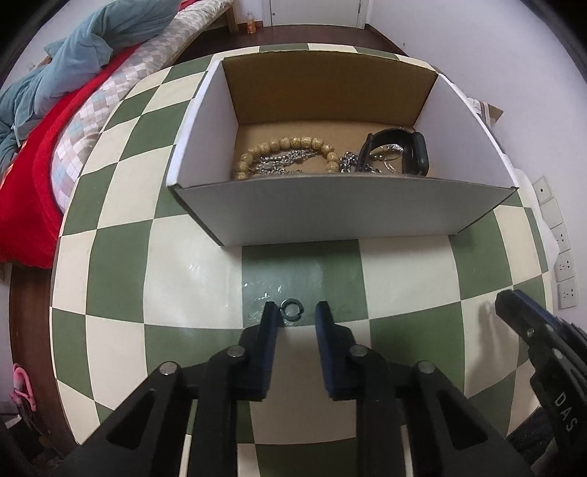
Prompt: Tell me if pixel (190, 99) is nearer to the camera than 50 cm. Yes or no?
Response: yes

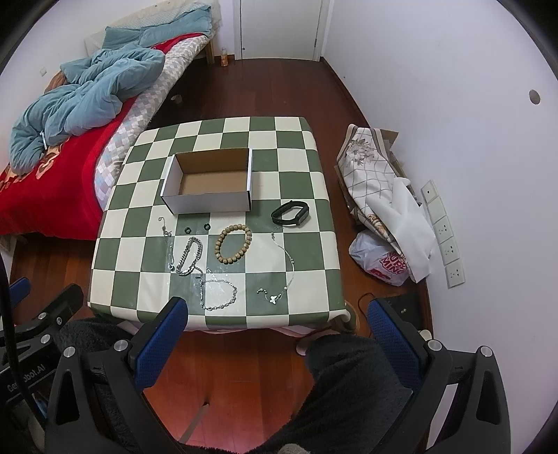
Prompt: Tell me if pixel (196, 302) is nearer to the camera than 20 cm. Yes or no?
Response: no

